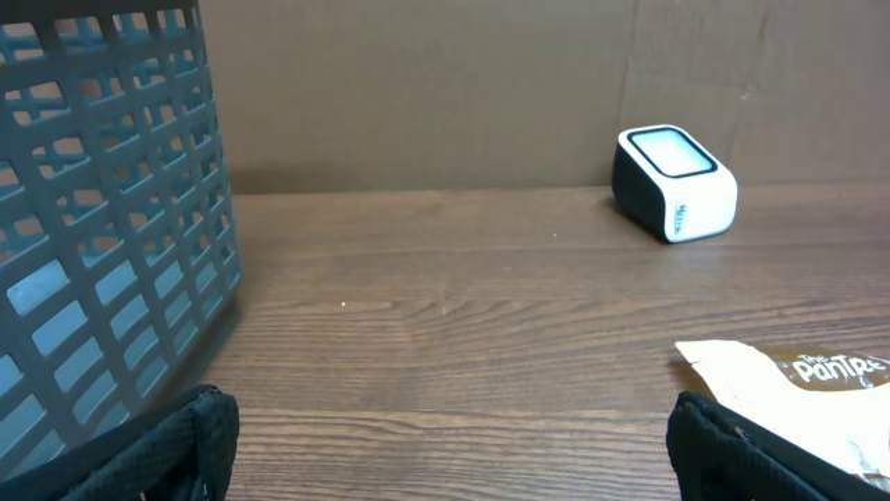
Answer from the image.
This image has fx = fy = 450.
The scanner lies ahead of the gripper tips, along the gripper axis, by 36.4 centimeters.
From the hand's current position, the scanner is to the right.
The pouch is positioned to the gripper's right.
